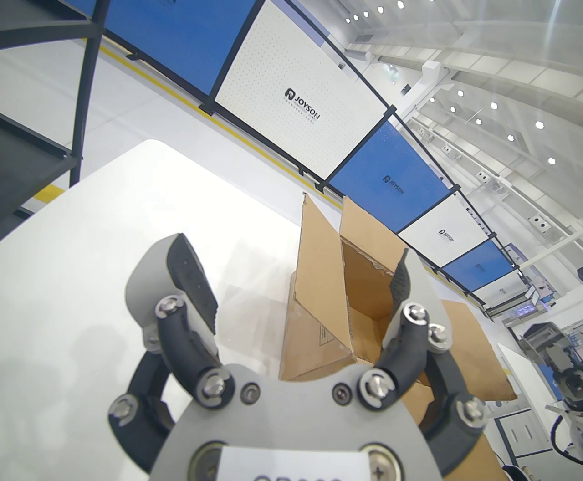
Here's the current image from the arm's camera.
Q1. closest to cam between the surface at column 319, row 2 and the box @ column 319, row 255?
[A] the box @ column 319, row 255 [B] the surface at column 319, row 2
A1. A

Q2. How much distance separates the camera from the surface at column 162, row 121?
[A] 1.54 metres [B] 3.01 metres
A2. A

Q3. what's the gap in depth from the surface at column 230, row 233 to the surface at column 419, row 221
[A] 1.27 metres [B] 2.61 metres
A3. B

